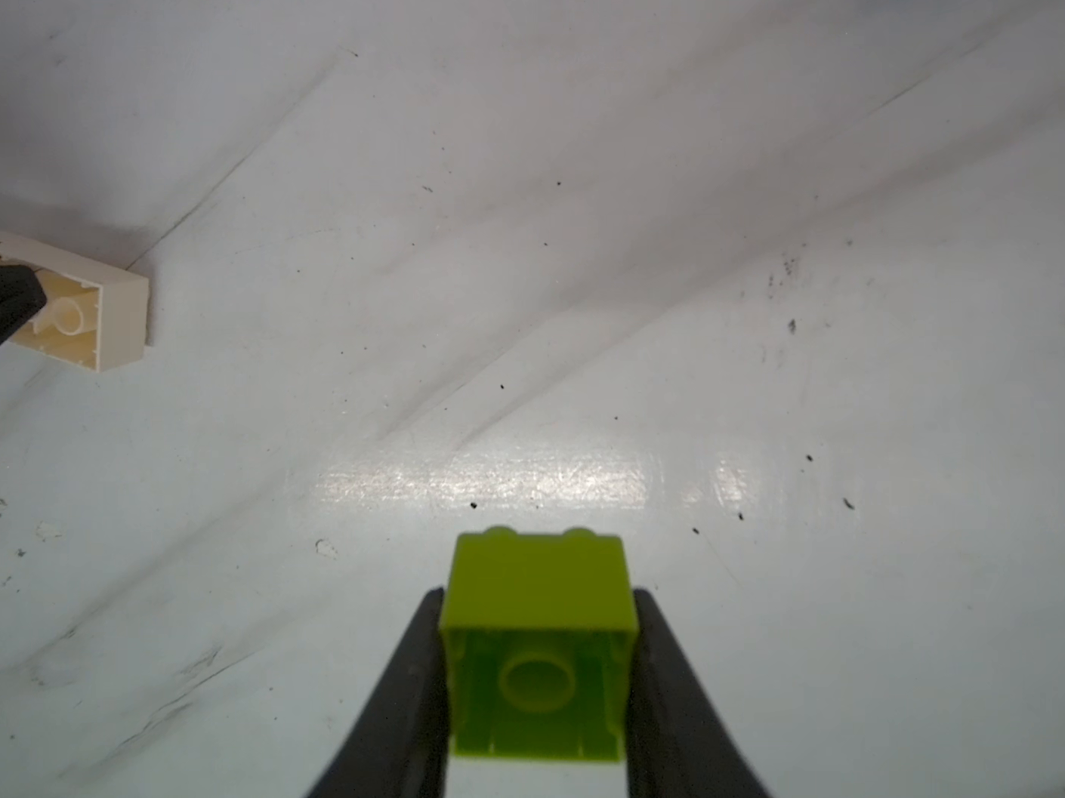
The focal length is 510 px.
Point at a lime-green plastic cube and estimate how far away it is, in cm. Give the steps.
Position in the image: (538, 613)
Edges: (443, 640), (633, 646)
Size in pixels = √((633 − 443)² + (646 − 640)²) = 190 px
Physical size ≈ 3.0 cm
Distance = focal length × physical size / size in pixels = 510 × 3.0 / 190 = 8.1 cm
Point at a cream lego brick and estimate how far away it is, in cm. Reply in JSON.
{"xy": [90, 327], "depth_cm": 18.0}
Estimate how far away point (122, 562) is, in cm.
23.0
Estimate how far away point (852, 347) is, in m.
0.168
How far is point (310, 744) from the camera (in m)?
0.238
